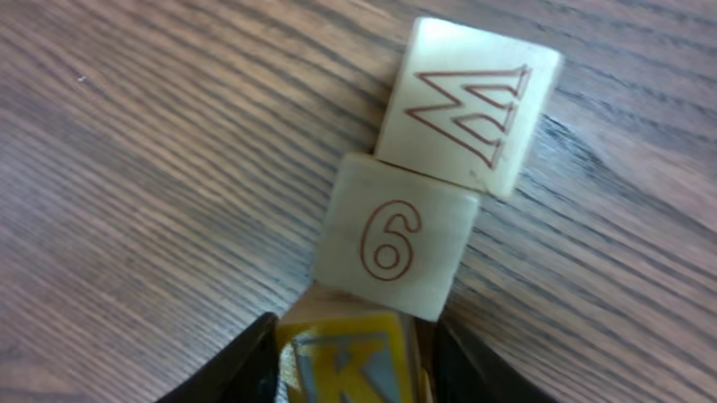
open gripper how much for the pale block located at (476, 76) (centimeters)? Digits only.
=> 2.8
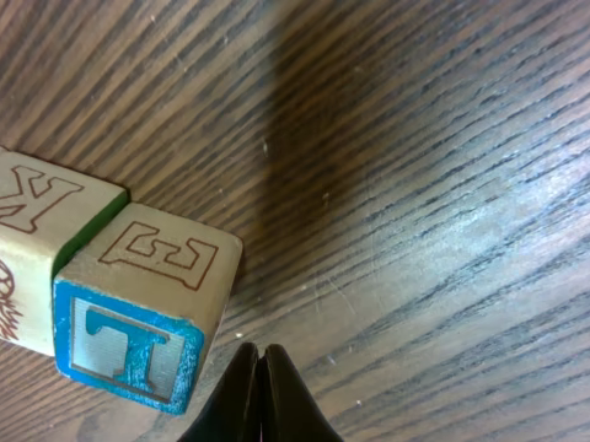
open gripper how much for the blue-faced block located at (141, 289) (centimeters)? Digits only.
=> 3.2
